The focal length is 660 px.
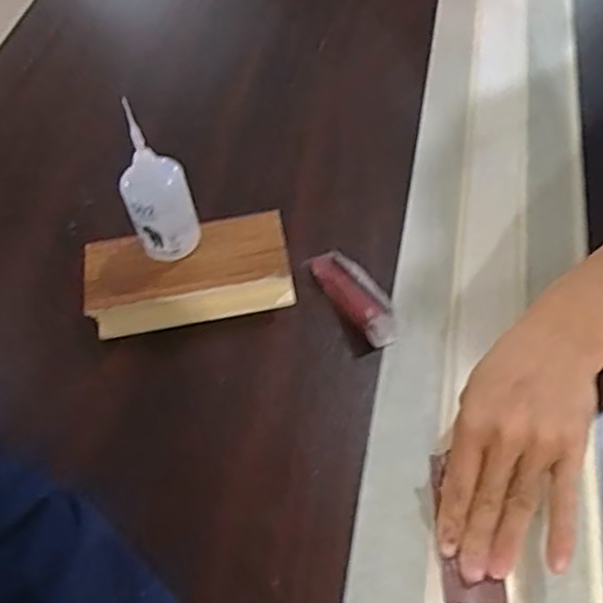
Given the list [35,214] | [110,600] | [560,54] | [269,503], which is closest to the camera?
[110,600]

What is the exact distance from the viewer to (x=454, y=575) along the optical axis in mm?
415

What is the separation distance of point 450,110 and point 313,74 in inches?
6.28

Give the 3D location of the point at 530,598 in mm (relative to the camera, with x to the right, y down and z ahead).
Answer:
(141, 183, 404)

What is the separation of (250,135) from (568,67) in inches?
13.65

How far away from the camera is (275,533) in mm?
450

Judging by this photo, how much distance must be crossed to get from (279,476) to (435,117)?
40.7 centimetres

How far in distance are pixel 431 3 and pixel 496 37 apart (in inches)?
3.78

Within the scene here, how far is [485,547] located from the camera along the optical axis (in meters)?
0.42

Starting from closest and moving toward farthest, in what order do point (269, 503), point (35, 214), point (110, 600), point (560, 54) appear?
1. point (110, 600)
2. point (269, 503)
3. point (35, 214)
4. point (560, 54)

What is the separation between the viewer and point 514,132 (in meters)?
0.65

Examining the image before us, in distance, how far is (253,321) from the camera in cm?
55.4

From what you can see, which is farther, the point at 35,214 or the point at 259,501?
the point at 35,214

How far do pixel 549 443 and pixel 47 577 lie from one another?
29.1 centimetres

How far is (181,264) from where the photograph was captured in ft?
1.75

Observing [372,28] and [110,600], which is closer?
[110,600]

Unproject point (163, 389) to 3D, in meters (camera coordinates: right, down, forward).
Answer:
(-0.109, 0.070, 0.525)

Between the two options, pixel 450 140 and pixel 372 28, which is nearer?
pixel 450 140

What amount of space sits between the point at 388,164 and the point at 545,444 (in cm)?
34.0

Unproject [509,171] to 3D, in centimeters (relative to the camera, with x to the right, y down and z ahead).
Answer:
(19.2, -12.1, 61.5)

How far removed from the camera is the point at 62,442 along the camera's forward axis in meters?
0.50

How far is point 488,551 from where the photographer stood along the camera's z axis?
415 mm

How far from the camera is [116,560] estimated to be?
1.196 ft
